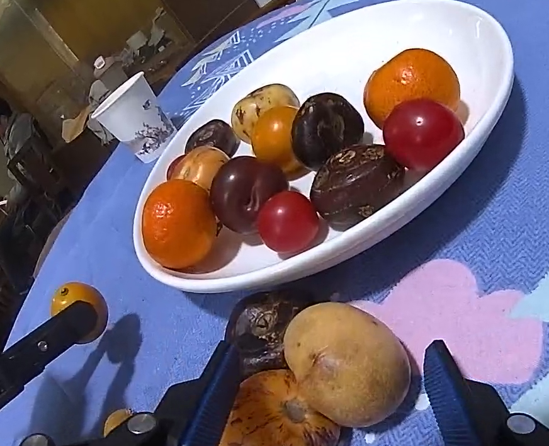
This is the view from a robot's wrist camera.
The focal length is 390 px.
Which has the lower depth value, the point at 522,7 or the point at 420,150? I'd say the point at 420,150.
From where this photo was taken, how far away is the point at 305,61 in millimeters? It's 307 mm away.
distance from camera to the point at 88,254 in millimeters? Estimated at 358 mm.
